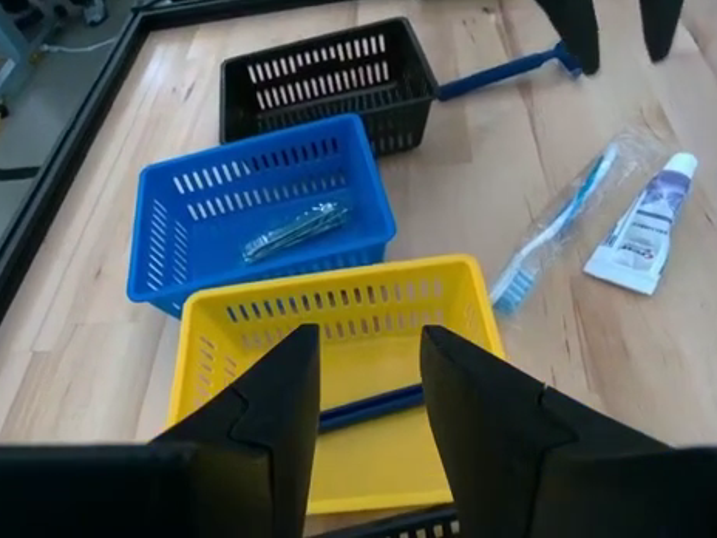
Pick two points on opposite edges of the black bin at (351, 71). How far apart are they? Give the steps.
Real span ≈ 15.8 cm
Edge pixels: (221, 126), (433, 76)
Span in the image = sqrt((433 - 221)^2 + (126 - 76)^2) = 218 px
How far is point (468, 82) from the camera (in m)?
0.409
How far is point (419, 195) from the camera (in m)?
0.356
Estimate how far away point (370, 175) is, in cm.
30.2
